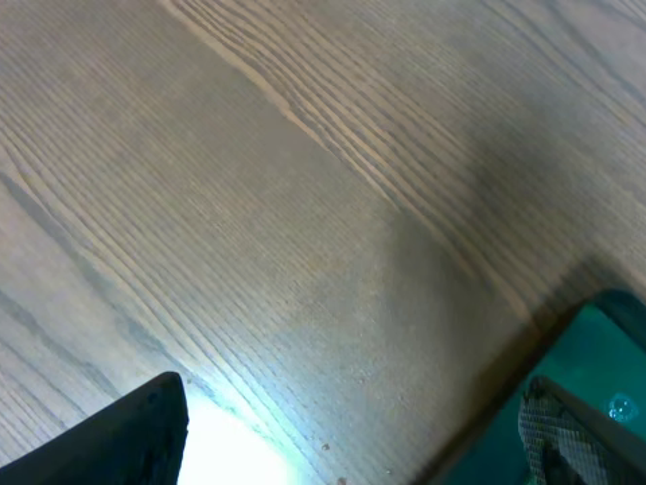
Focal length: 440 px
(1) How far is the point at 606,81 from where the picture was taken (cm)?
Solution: 35.5 cm
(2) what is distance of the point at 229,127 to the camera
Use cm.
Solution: 35.3 cm
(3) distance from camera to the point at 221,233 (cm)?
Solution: 33.4 cm
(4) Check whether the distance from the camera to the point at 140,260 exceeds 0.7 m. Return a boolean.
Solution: false
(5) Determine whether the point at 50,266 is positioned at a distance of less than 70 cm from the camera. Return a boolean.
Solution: true
